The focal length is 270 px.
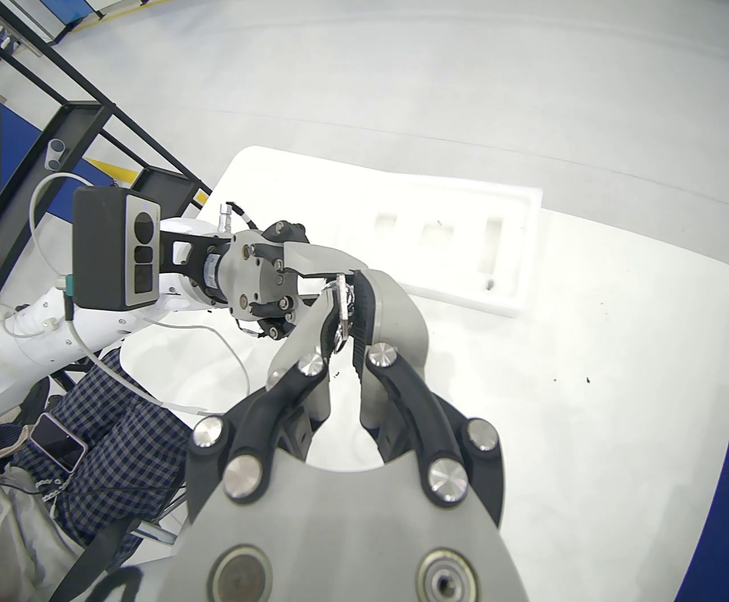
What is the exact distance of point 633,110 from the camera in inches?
40.85

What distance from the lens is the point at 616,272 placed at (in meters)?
0.390

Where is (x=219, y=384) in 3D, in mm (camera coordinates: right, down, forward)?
(-253, 176, 494)

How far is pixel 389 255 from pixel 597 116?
1.354 metres

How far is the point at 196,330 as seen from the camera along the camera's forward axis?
0.544 m

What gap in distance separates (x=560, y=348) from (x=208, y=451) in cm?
46.3

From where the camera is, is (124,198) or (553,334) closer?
(124,198)

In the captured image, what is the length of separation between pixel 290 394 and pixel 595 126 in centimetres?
160.2

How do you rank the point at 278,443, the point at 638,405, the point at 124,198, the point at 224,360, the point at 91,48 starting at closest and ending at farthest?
the point at 278,443 → the point at 124,198 → the point at 638,405 → the point at 224,360 → the point at 91,48

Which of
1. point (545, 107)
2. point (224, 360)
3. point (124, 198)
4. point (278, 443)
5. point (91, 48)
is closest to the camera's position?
point (278, 443)

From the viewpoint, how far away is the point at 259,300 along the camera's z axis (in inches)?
8.18

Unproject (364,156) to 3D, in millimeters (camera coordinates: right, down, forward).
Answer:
(38, -650, 1319)

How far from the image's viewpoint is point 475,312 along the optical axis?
427 mm

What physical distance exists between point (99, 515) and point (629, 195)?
1824mm

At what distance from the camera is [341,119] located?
143.7 cm

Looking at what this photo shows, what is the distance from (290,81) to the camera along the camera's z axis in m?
1.647

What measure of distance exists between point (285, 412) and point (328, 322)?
3.7 centimetres

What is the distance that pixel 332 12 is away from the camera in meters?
1.810

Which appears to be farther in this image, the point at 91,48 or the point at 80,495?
the point at 91,48

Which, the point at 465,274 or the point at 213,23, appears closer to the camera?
the point at 465,274

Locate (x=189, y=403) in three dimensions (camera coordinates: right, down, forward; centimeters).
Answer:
(-31.2, 21.4, 49.6)

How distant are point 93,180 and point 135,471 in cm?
191.4

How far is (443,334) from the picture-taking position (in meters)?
0.430
